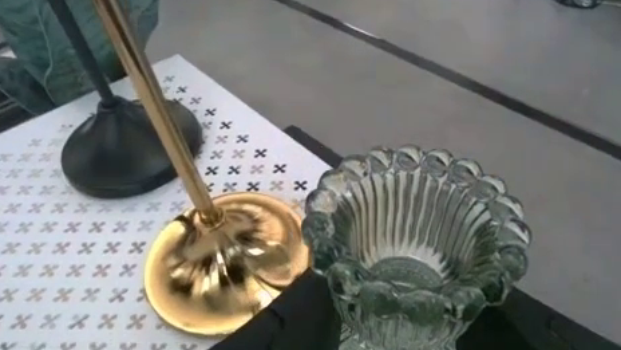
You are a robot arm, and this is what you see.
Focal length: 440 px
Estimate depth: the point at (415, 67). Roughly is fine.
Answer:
Roughly 202 cm.
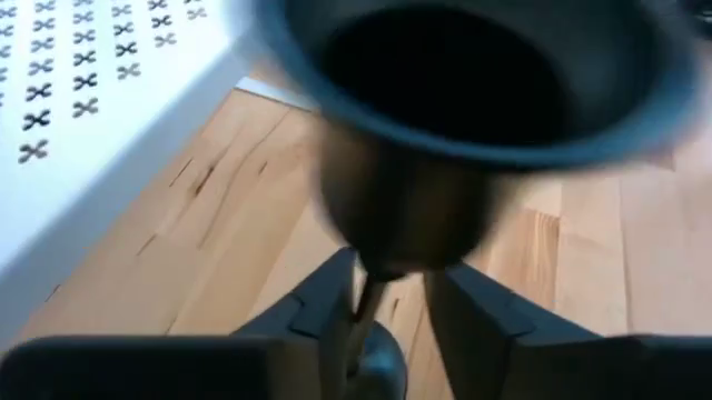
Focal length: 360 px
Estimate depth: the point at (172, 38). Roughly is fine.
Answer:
Roughly 11 cm.
